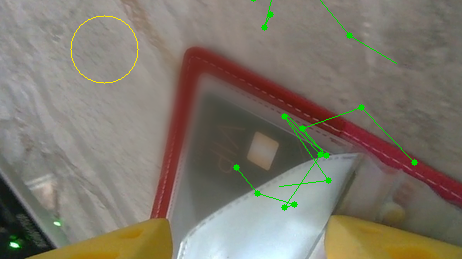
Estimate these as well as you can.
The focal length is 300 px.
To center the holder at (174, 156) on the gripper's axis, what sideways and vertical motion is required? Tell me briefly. Correction is 33 millimeters to the left and 1 millimeter up.
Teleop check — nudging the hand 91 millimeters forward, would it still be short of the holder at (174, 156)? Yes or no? No
